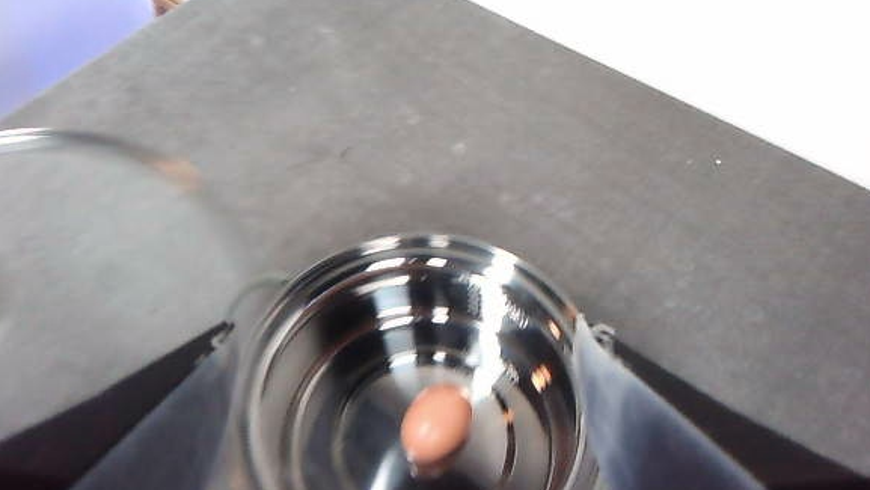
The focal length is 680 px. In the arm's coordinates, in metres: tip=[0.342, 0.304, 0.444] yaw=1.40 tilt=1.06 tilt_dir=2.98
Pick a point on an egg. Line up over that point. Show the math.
Egg: at (435, 427)
Where the gripper would land: below the picture
Gap right in the picture ≈ 0.007 m
Gap up in the picture ≈ 0.107 m
Picture right, in the arm's axes = (cos(yaw), sin(yaw)) = (cos(1.40), sin(1.40)) = (0.170, 0.985)
Picture up, in the arm's axes = (-sin(yaw), cos(yaw)) = (-0.985, 0.170)
Move = gap right · picture right + gap up · picture up = 0.007 · (0.170, 0.985) + 0.107 · (-0.985, 0.170) = (-0.104, 0.025) m
Target = tip + move = (0.342, 0.304) + (-0.104, 0.025) = (0.238, 0.329) m
Distance to move = √((-0.104)² + 0.025²) = 0.107 m
Lined up to begin with (within 0.02 m)? 0.107 ≥ 0.02, so no
